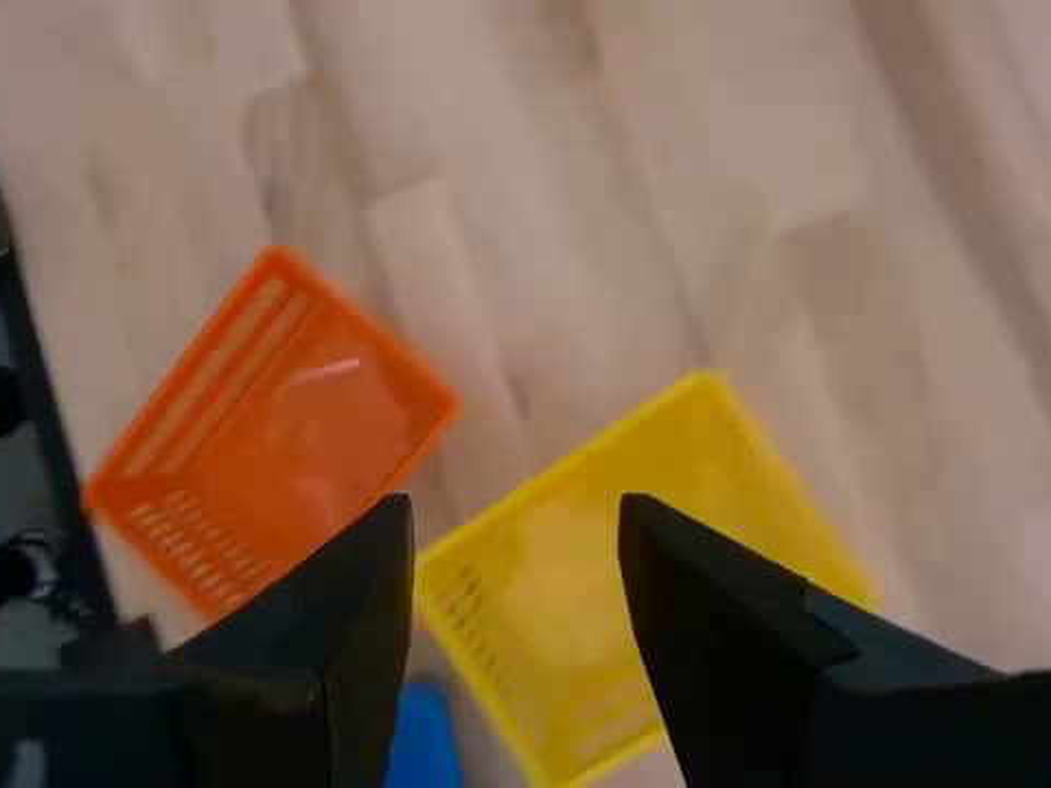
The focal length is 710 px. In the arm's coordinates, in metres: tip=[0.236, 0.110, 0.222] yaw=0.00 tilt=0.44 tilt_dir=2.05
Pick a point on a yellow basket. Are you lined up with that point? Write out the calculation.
Yellow basket: at (520, 594)
Where the gripper would land: (578, 458)
Offset right in the picture ≈ -0.030 m
Offset up in the picture ≈ -0.069 m
Picture right, in the arm's axes = (cos(yaw), sin(yaw)) = (cos(0.00), sin(0.00)) = (1.000, 0.000)
Picture up, in the arm's axes = (-sin(yaw), cos(yaw)) = (0.000, 1.000)
Move = offset right × picture right + offset up × picture up = -0.030 × (1.000, 0.000) + (-0.069) × (0.000, 1.000) = (-0.030, -0.069) m
New position = tip + move = (0.236, 0.110) + (-0.030, -0.069) = (0.206, 0.041) m
Length of the move = √((-0.030)² + (-0.069)²) = 0.075 m
Lined up (within 0.02 m)? 0.075 ≥ 0.02, so no
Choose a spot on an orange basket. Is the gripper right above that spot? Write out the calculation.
Orange basket: at (296, 414)
Where the gripper would land: (578, 458)
Offset right in the picture ≈ -0.146 m
Offset up in the picture ≈ 0.017 m
Picture right, in the arm's axes = (cos(yaw), sin(yaw)) = (cos(0.00), sin(0.00)) = (1.000, 0.000)
Picture up, in the arm's axes = (-sin(yaw), cos(yaw)) = (0.000, 1.000)
Move = offset right × picture right + offset up × picture up = -0.146 × (1.000, 0.000) + 0.017 × (0.000, 1.000) = (-0.146, 0.017) m
New position = tip + move = (0.236, 0.110) + (-0.146, 0.017) = (0.090, 0.127) m
Length of the move = √((-0.146)² + 0.017²) = 0.147 m
Lined up (within 0.02 m)? 0.147 ≥ 0.02, so no
